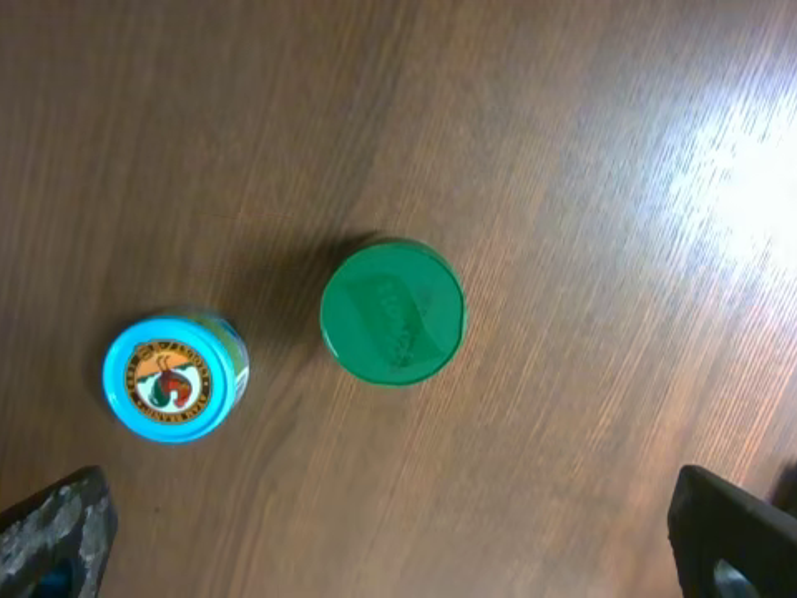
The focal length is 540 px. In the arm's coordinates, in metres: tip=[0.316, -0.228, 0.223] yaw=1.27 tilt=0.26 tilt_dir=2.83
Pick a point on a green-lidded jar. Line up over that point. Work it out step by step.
Green-lidded jar: pixel (394, 306)
Going straight down, the gripper lands at: (396, 321)
Offset right in the image ≈ -0.001 m
Offset up in the image ≈ 0.006 m
Image right, in the arm's axes = (cos(yaw), sin(yaw)) = (cos(1.27), sin(1.27)) = (0.296, 0.955)
Image up, in the arm's axes = (-sin(yaw), cos(yaw)) = (-0.955, 0.296)
Move = offset right × image right + offset up × image up = -0.001 × (0.296, 0.955) + 0.006 × (-0.955, 0.296) = (-0.006, 0.001) m
New position = tip + move = (0.316, -0.228) + (-0.006, 0.001) = (0.310, -0.227) m
Length of the move = √((-0.006)² + 0.001²) = 0.006 m
Already lined up (within 0.02 m)? 0.006 < 0.02, so yes
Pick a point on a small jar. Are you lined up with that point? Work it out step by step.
Small jar: pixel (176, 357)
Going straight down, the gripper lands at: (396, 321)
Offset right in the image ≈ -0.121 m
Offset up in the image ≈ -0.033 m
Image right, in the arm's axes = (cos(yaw), sin(yaw)) = (cos(1.27), sin(1.27)) = (0.296, 0.955)
Image up, in the arm's axes = (-sin(yaw), cos(yaw)) = (-0.955, 0.296)
Move = offset right × image right + offset up × image up = -0.121 × (0.296, 0.955) + (-0.033) × (-0.955, 0.296) = (-0.004, -0.125) m
New position = tip + move = (0.316, -0.228) + (-0.004, -0.125) = (0.312, -0.353) m
Length of the move = √((-0.004)² + (-0.125)²) = 0.125 m
Lined up (within 0.02 m)? 0.125 ≥ 0.02, so no
